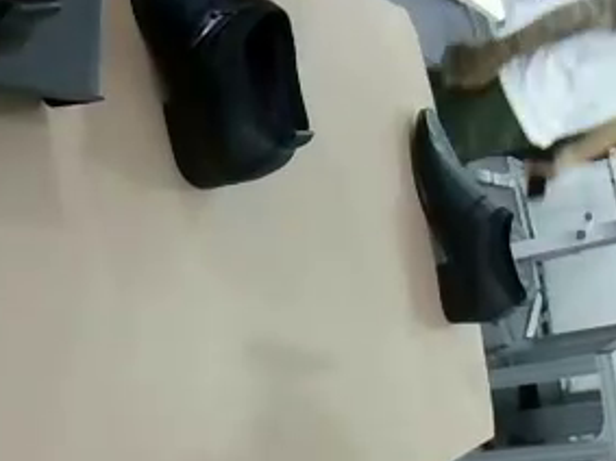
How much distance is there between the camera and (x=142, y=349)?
1.781ft

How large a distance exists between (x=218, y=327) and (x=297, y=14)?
1.263ft

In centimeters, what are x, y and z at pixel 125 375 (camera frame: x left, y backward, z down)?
(12.4, -52.4, 9.8)

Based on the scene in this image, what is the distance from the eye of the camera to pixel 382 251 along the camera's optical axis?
866 mm

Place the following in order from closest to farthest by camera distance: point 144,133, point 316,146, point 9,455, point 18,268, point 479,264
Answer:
1. point 9,455
2. point 18,268
3. point 144,133
4. point 316,146
5. point 479,264

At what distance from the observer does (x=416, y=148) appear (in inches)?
38.78

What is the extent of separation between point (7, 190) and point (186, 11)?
21.3 centimetres

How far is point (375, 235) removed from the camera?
86.1 centimetres

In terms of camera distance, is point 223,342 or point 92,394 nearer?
point 92,394

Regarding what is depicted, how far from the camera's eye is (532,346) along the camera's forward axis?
337.1 centimetres

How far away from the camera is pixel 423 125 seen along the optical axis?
990mm

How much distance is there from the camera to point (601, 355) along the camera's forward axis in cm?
262.2

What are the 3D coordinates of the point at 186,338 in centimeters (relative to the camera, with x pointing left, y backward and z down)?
(9.0, -58.2, 8.0)

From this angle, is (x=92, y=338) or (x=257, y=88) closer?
(x=92, y=338)

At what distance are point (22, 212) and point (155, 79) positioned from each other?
0.613 feet

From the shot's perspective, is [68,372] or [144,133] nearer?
[68,372]

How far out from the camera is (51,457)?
0.457m

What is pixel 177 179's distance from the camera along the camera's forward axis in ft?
2.023

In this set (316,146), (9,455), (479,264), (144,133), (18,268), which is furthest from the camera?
(479,264)

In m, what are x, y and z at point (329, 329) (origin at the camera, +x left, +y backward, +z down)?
(-0.021, -0.745, 0.093)

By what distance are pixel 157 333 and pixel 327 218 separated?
27.4cm

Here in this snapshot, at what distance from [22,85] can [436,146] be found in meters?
0.638

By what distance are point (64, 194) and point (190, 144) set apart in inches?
4.88
